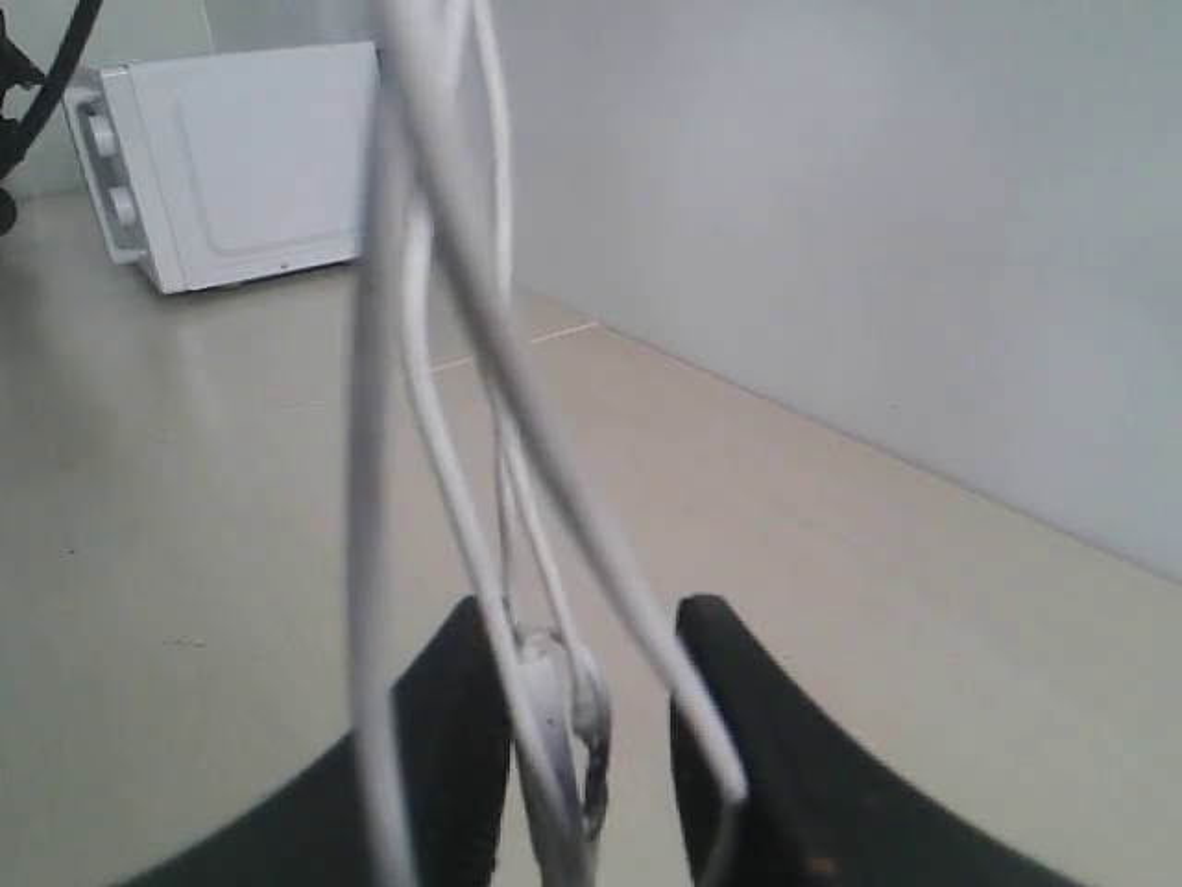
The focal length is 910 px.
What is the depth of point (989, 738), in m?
0.39
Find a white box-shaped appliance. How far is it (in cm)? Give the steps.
Position in the image: (242, 159)
Opposite edges: (216, 53), (242, 283)
Size in pixels = √((242 − 216)² + (283 − 53)²) = 231 px
Actual size ≈ 25.1 cm
Depth = focal length × actual size ÷ size in pixels = 910 × 25.1 ÷ 231 = 98.9 cm
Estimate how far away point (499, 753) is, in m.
0.10
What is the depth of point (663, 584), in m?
0.50
